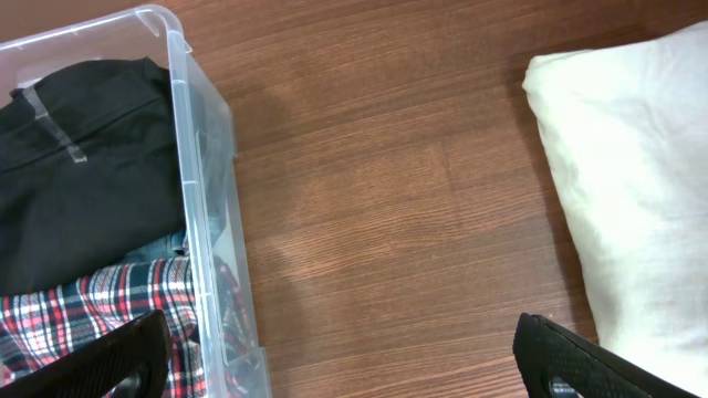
### Check the distance from my fingertips to the folded cream garment near (642, 188). Give it in metres.
0.342

